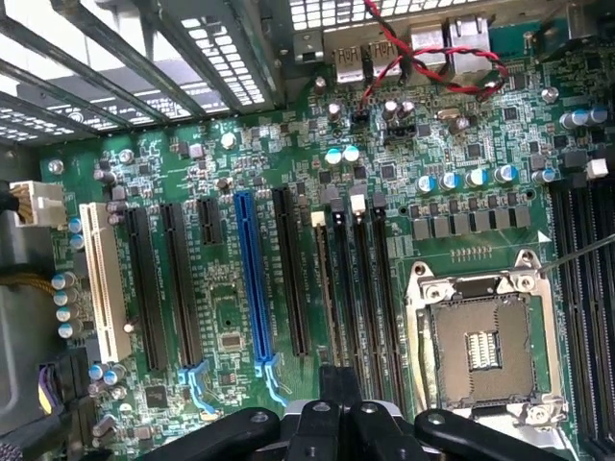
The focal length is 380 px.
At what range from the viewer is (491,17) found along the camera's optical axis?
0.565 ft

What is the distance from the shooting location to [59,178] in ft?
0.701

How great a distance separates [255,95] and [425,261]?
122 millimetres

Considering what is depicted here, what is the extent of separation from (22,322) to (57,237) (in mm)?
48

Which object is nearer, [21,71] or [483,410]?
[21,71]

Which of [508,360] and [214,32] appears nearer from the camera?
[214,32]

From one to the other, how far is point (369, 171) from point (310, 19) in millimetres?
79

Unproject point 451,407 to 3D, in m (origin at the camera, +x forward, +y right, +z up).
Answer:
(0.202, 0.078, -0.093)

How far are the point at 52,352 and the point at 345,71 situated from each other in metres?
0.220

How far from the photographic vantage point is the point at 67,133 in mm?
202

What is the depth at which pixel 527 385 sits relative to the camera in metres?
0.200

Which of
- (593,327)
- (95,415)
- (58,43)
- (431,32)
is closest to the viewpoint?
(58,43)

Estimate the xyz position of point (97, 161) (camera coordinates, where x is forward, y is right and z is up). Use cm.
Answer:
(21.2, -11.8, 4.1)

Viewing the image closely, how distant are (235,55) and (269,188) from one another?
0.266 feet

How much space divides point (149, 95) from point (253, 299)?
0.110m

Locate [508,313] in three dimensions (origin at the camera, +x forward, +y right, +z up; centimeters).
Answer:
(19.9, 10.7, -4.2)

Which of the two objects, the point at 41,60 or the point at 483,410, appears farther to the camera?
the point at 483,410

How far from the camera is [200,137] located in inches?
8.21

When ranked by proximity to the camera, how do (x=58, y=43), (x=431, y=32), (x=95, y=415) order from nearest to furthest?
(x=58, y=43) < (x=431, y=32) < (x=95, y=415)

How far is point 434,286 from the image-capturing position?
0.647 ft

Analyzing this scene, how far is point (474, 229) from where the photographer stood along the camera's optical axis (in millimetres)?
196

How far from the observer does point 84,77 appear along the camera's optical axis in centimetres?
14.1

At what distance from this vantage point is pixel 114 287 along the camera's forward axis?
20.6cm
